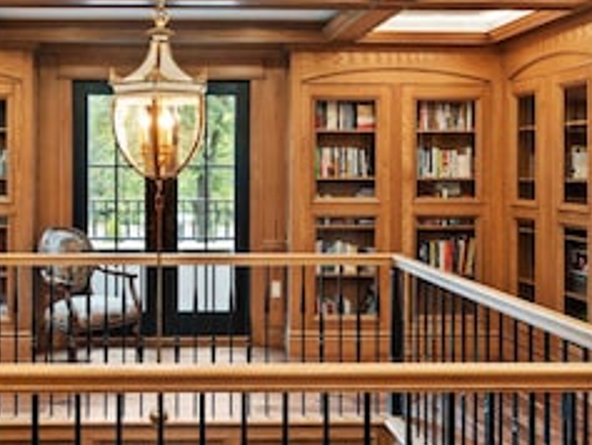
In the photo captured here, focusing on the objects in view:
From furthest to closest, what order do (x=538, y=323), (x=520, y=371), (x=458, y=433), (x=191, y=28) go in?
(x=191, y=28)
(x=458, y=433)
(x=538, y=323)
(x=520, y=371)

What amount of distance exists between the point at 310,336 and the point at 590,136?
98.5 inches

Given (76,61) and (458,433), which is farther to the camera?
(76,61)

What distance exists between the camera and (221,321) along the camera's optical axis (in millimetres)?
6722

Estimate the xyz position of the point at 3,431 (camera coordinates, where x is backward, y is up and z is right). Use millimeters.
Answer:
(-4256, -1169, -1649)

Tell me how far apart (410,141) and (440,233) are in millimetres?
846

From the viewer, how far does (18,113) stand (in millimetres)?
5882

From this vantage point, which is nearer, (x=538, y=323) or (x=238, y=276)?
(x=538, y=323)

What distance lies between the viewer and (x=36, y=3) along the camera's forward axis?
4590 millimetres

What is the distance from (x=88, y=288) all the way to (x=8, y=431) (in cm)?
118

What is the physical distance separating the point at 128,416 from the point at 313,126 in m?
2.90

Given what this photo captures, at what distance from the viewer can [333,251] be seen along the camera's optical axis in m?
6.59

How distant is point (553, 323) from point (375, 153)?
12.9ft

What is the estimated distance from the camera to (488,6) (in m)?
5.14

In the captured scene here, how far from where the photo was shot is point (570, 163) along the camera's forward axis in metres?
5.99

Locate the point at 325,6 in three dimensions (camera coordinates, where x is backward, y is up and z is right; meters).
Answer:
(-4.94, 1.37, 0.17)

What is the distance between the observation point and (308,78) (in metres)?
6.30

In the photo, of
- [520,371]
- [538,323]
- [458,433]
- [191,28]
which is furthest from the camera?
[191,28]

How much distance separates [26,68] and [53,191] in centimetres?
105

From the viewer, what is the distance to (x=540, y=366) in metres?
2.09

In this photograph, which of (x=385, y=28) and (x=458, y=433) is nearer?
(x=458, y=433)

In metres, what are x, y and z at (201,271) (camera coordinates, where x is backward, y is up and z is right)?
(-6.70, -0.41, -0.84)

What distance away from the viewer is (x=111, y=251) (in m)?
6.47
